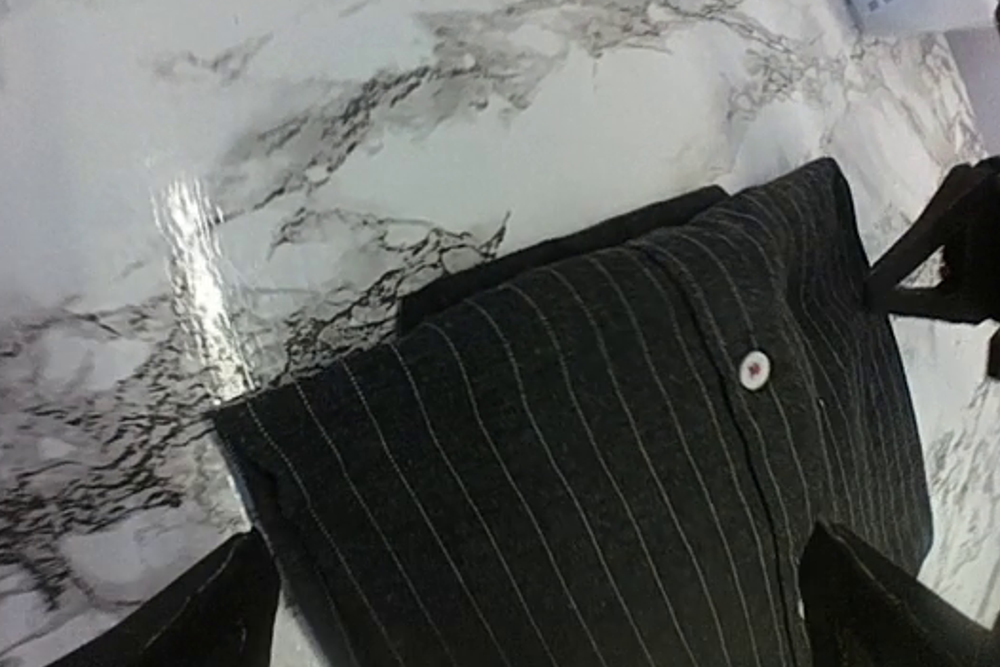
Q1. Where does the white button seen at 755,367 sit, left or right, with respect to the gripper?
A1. Right.

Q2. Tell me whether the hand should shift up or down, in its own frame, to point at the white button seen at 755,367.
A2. Down.

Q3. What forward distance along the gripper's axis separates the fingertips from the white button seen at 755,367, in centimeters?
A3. About 8.6 cm.

